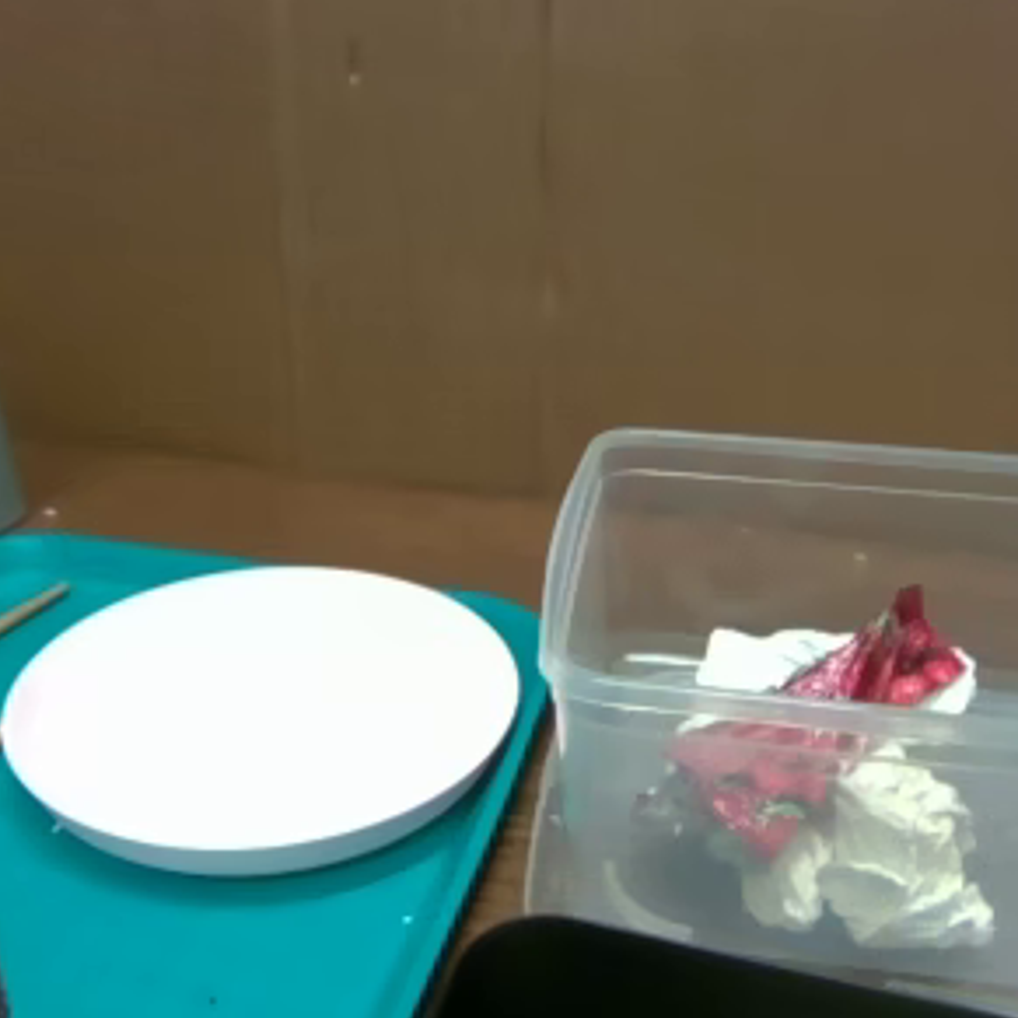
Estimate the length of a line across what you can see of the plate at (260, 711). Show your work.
True size: about 17.9 cm
Opposite edges: (5, 720), (512, 720)
Apparent size = 512 - 5 = 507 px
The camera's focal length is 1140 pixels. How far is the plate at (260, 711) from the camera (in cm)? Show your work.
Depth = focal length * true size / apparent size = 1140 * 17.9 / 507 = 40.2 cm
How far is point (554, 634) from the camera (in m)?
0.309
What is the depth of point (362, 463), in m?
0.670
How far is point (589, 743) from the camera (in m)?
0.302
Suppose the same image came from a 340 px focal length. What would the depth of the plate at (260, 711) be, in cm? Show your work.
Depth = focal length * true size / apparent size = 340 * 17.9 / 507 = 12.0 cm
